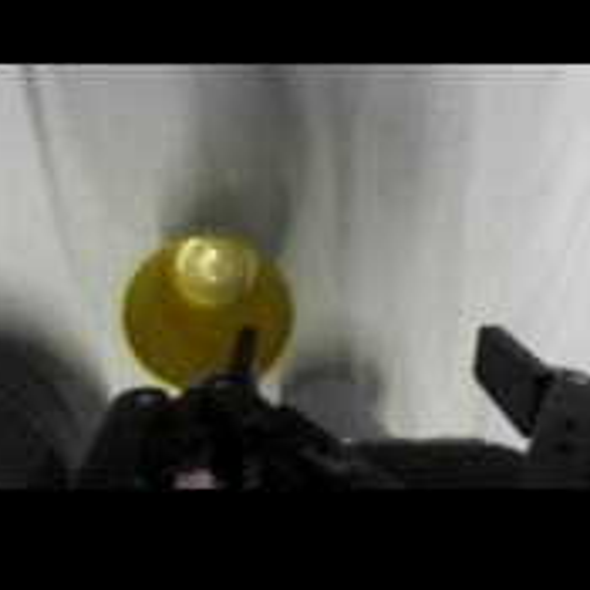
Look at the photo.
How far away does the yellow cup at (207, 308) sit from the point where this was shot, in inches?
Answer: 10.2 inches
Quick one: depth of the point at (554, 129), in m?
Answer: 0.253 meters
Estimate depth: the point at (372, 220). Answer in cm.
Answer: 25.8 centimeters
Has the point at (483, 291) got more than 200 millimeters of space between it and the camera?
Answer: yes
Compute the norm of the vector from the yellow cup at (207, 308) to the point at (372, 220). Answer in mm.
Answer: 119 millimeters
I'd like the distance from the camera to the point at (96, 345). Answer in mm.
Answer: 264 millimeters
